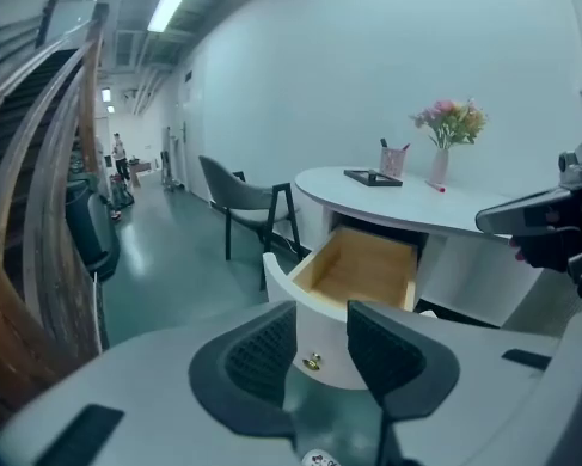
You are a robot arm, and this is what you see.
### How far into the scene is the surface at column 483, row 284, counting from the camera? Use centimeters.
56.3

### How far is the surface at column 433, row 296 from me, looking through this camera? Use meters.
0.768

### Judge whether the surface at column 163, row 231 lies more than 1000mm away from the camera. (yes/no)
Yes.

